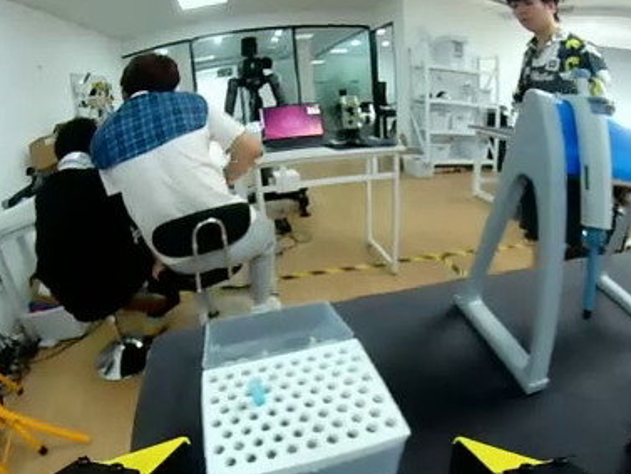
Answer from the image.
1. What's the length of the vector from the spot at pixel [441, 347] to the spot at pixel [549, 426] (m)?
roughly 0.149 m
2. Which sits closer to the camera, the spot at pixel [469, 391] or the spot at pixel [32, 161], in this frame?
the spot at pixel [469, 391]
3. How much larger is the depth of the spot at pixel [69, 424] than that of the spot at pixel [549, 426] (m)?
roughly 0.856 m
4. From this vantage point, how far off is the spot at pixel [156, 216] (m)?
roughly 0.983 m
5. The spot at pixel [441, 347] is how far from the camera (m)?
roughly 0.356 m
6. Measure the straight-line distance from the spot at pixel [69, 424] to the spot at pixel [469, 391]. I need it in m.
roughly 1.575 m
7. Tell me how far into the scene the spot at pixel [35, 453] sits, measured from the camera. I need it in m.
roughly 0.932 m
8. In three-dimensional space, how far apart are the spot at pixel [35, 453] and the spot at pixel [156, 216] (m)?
roughly 1.151 m
